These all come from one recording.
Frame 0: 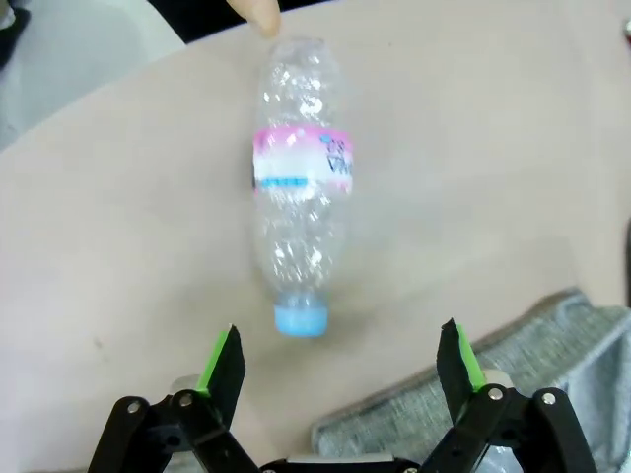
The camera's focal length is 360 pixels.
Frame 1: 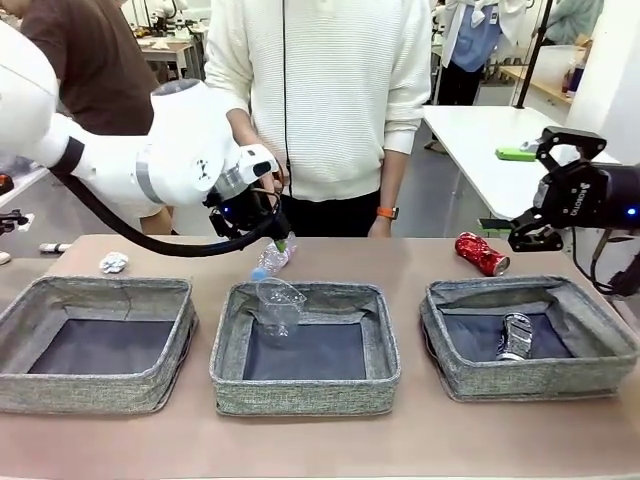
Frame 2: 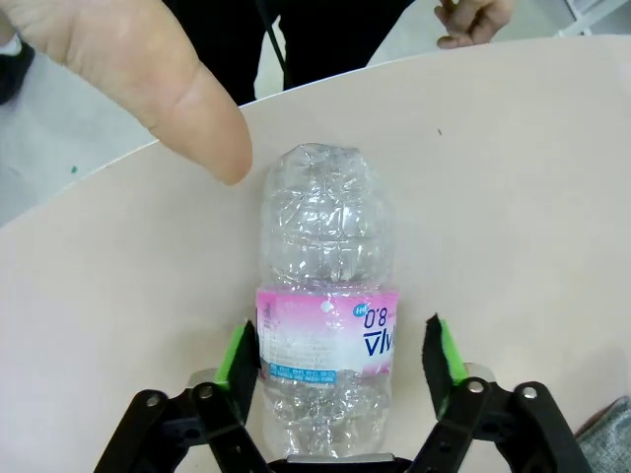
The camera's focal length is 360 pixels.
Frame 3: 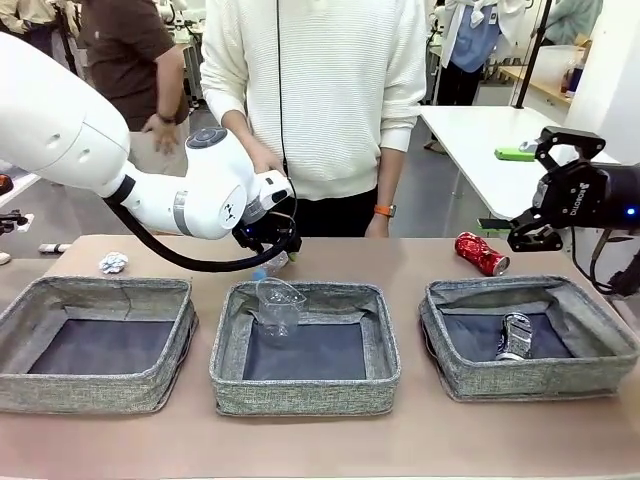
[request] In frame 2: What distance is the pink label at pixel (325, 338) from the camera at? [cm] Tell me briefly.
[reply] Along the camera's viewing axis, the pink label at pixel (325, 338) is 12.1 cm out.
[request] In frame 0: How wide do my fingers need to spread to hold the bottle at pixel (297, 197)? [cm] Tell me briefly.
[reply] To grasp the bottle at pixel (297, 197), the gripper must open about 5.5 cm.
